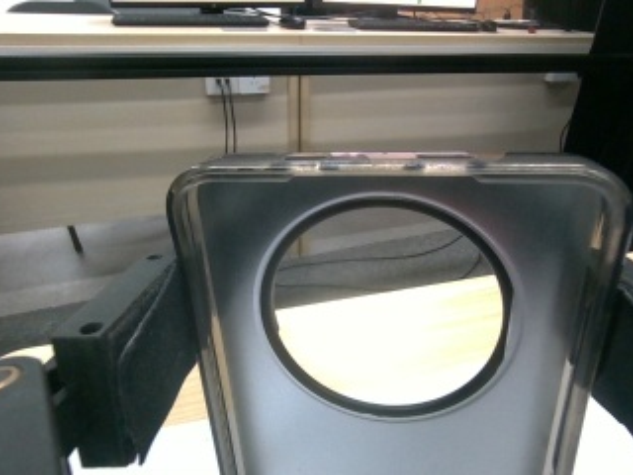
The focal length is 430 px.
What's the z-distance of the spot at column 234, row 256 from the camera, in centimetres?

7.7 cm

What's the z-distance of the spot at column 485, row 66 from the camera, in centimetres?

97.3 cm

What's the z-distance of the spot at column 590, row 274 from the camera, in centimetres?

6.9 cm

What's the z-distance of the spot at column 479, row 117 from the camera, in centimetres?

151.3 cm

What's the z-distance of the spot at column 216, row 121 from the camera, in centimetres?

120.3 cm

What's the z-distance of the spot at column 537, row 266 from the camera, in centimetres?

7.1 cm

